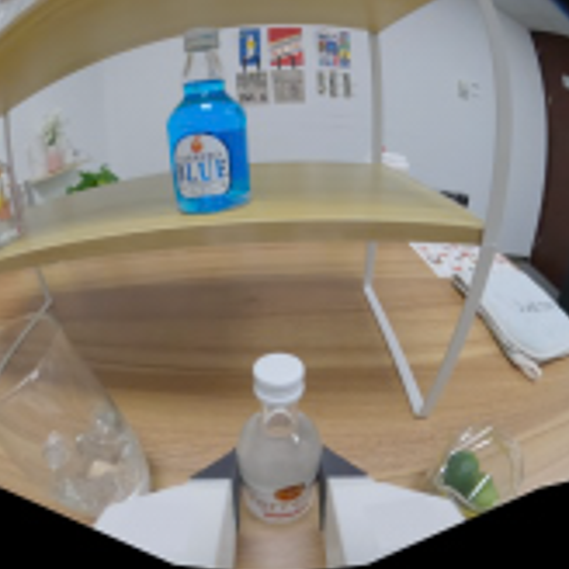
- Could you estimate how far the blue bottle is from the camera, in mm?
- roughly 123 mm
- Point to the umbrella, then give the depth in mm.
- can't see any umbrella
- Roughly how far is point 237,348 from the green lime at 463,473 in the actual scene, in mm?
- roughly 227 mm
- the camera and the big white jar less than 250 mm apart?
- not visible
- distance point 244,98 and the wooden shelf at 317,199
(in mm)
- roughly 1837 mm
